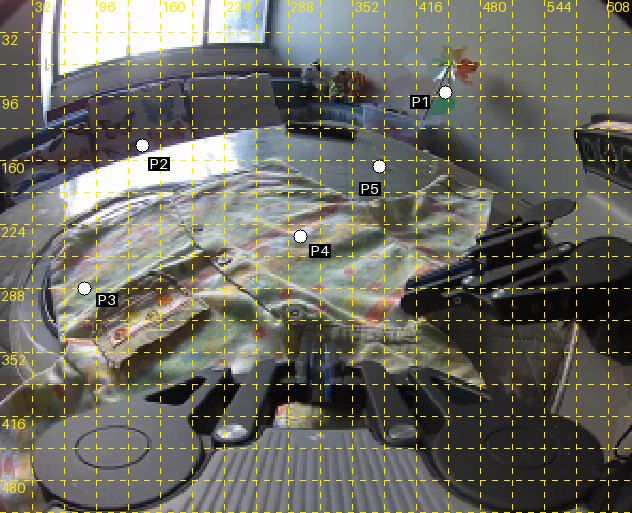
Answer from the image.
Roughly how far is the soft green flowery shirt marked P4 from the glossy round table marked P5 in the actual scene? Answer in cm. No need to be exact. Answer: about 28cm
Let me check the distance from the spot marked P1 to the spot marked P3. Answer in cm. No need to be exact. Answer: about 171cm
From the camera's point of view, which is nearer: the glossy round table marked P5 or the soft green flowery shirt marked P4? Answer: the soft green flowery shirt
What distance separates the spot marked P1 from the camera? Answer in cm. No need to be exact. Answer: about 132cm
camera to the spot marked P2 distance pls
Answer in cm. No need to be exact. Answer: about 137cm
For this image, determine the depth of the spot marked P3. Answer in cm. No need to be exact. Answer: about 20cm
